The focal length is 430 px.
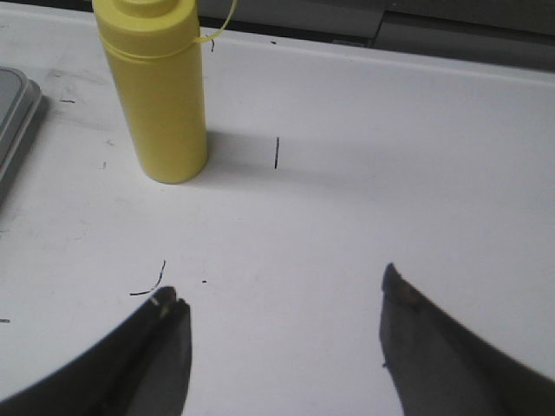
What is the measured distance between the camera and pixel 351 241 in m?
0.374

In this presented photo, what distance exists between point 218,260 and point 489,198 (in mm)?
264

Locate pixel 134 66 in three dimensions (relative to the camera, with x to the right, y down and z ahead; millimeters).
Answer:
(-87, -81, 266)

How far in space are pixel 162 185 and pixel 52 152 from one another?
0.103 meters

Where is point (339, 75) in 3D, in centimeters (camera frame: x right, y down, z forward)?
(7.2, -13.7, 47.8)

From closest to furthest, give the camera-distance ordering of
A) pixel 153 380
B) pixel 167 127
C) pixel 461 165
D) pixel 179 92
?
1. pixel 153 380
2. pixel 179 92
3. pixel 167 127
4. pixel 461 165

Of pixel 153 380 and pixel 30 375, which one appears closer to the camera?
pixel 153 380

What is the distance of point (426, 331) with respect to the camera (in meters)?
0.085

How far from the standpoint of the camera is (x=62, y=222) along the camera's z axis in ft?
1.159

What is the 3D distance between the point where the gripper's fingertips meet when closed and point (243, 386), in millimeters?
216

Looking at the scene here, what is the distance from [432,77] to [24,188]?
0.432 m

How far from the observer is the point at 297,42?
49.6 centimetres

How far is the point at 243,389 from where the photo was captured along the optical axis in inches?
11.97

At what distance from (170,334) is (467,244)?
347mm

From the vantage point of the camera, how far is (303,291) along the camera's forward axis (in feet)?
1.134

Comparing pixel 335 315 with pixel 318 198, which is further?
pixel 318 198

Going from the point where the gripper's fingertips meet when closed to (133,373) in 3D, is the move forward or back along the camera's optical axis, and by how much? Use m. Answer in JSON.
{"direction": "back", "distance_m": 0.039}

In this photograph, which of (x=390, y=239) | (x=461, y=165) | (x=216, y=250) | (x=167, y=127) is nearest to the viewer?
(x=167, y=127)

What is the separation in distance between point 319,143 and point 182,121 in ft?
0.513

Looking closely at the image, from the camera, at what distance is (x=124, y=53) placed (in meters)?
0.258

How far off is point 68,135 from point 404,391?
385 mm

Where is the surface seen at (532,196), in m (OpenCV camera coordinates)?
(0.251, -0.002, 0.420)

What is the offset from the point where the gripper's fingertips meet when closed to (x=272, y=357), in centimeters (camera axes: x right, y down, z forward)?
(-0.5, 8.6, 20.1)

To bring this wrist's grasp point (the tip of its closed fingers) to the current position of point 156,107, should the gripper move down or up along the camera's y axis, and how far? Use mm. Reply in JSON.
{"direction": "up", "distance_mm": 95}

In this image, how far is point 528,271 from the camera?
0.376m

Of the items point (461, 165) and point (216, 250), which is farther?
point (461, 165)

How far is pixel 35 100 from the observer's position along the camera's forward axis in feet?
1.268
